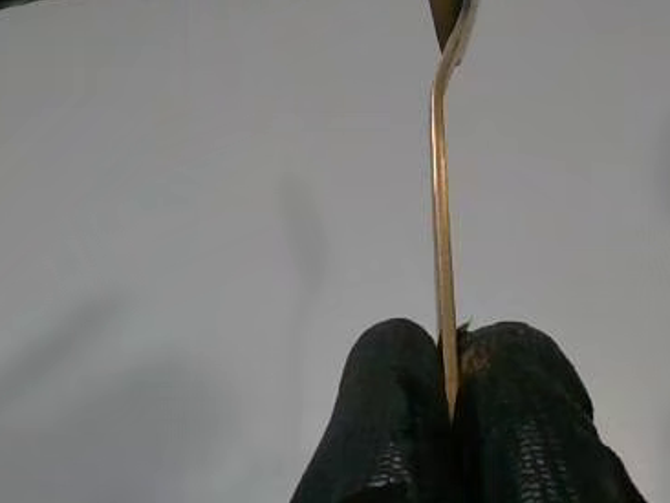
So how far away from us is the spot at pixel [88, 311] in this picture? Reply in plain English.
Roughly 279 millimetres.
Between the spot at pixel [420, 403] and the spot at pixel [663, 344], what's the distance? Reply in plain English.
About 139 millimetres apart.
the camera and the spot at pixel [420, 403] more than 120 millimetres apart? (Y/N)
N
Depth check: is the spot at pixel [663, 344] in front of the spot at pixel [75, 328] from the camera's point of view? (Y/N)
Y
